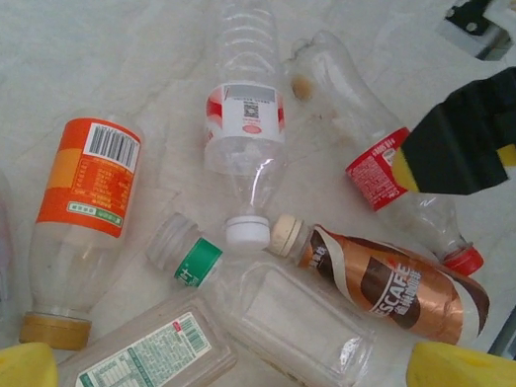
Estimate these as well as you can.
Query: Would the green cap at (199, 263) require a move to the left to line up with the stationary gripper?
Result: No
Query: Straight-line from the fingertips, is the orange-labelled bottle at (86, 191) at most 330 millimeters away?
Result: Yes
Query: In this wrist camera shot, should the brown coffee bottle at (392, 289) be moved to the right or to the left to line up with the gripper?
Result: Left
Query: In the frame, is the white cap at (248, 234) right or left of the jaws?
Result: Right
Query: Say the robot moves its gripper 100 millimeters forward in the direction it's pointing. Would the fingertips end up past where they'd be level with the brown coffee bottle at (392, 289)?
Result: No
